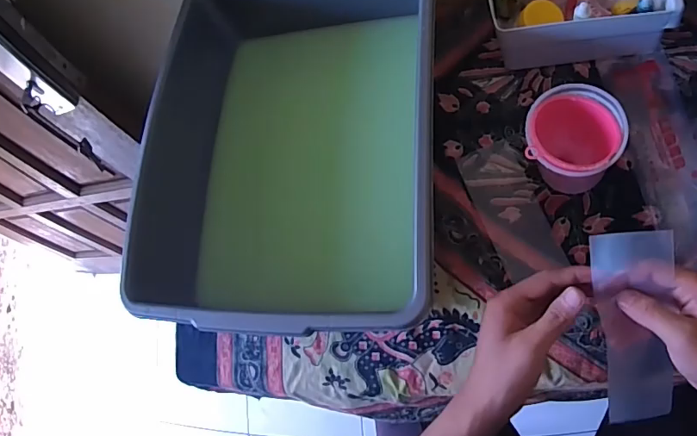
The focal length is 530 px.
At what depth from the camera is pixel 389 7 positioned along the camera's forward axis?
0.57 meters

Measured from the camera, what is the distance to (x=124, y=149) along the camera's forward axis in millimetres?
753

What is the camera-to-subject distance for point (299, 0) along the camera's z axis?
23.02 inches

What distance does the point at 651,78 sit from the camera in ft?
1.57

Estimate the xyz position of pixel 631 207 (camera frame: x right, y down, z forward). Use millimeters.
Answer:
(271, -7, 459)

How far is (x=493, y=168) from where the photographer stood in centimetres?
51.5

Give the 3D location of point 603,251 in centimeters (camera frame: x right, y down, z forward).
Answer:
(17.5, 2.6, 33.7)

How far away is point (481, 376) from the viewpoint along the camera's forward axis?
36.0 cm

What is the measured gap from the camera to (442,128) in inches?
21.32

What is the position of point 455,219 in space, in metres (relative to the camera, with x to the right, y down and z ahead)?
(0.103, 0.001, 0.503)

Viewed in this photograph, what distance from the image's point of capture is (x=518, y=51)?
0.50 metres

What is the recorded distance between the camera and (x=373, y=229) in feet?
1.70
